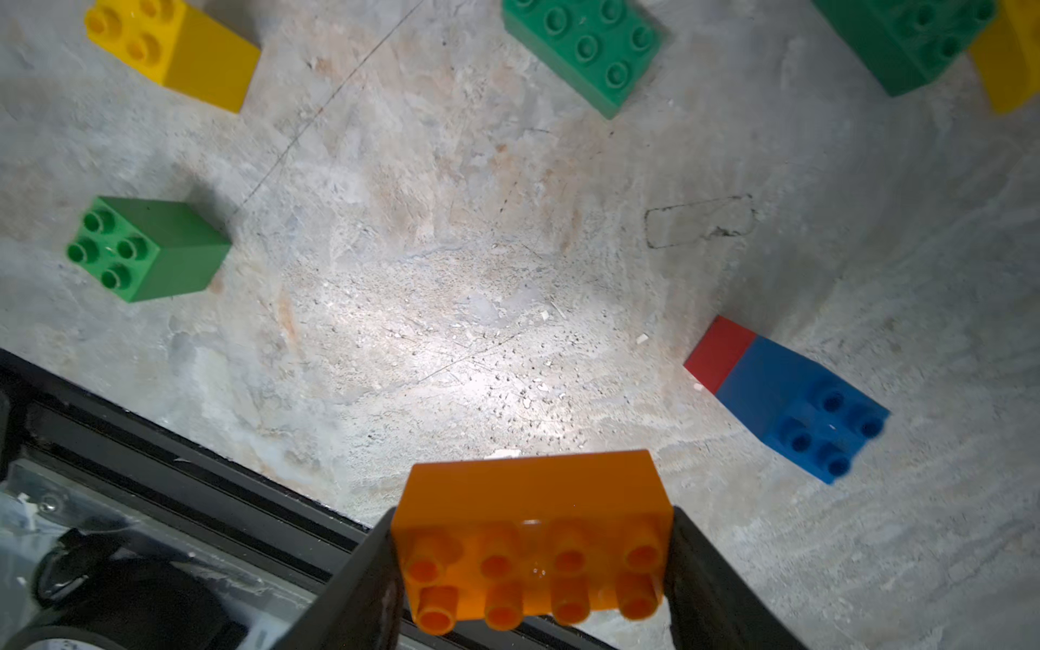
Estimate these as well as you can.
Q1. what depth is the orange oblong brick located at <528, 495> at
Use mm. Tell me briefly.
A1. The orange oblong brick located at <528, 495> is at a depth of 87 millimetres.

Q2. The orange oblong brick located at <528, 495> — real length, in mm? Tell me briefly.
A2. Measured end to end, the orange oblong brick located at <528, 495> is approximately 62 millimetres.

